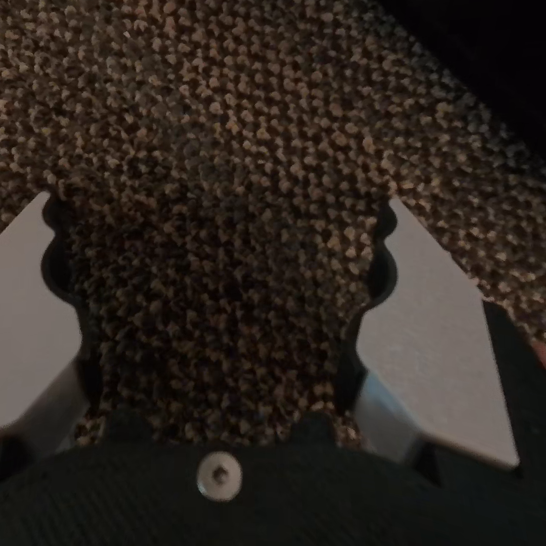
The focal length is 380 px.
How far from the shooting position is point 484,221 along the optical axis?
0.16 meters

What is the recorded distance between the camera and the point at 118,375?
0.440ft

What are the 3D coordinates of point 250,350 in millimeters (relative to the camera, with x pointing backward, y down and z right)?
(-142, 26, -9)

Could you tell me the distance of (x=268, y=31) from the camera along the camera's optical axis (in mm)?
150

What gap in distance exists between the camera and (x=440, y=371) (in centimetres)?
7.6

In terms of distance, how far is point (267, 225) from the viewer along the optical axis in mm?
145

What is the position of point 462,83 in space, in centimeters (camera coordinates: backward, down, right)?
(-15.7, -8.0, 7.7)

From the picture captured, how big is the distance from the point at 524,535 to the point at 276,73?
152mm

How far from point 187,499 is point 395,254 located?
0.241ft

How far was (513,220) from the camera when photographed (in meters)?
0.16

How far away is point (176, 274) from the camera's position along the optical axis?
0.14m

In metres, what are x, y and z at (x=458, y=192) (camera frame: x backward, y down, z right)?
(-0.157, -0.034, 0.072)

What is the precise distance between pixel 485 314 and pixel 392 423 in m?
0.03

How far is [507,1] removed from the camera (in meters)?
0.14

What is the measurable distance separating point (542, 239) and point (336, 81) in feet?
0.33

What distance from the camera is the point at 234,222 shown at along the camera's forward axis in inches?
5.64
